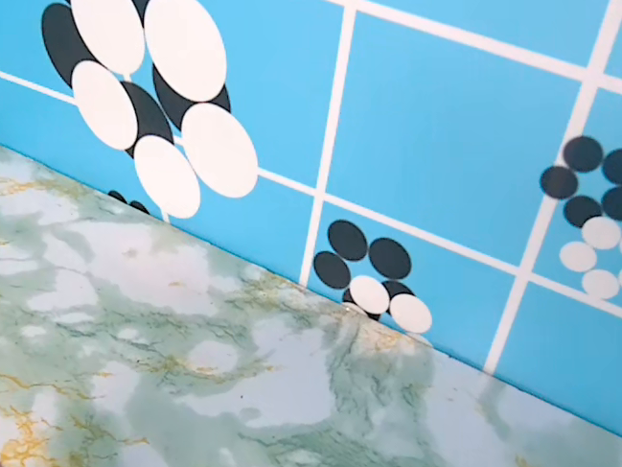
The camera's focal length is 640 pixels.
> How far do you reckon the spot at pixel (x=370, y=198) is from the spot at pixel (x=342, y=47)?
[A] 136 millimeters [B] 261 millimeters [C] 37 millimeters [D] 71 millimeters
D
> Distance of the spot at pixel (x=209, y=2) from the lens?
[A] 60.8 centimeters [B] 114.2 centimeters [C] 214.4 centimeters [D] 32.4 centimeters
D
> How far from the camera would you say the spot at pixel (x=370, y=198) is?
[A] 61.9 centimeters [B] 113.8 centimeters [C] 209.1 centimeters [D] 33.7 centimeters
D
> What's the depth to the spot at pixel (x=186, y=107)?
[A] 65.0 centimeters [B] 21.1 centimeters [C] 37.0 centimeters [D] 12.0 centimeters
C
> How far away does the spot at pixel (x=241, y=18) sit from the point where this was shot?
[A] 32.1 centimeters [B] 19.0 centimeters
A
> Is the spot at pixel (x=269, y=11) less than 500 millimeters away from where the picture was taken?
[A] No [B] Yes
B
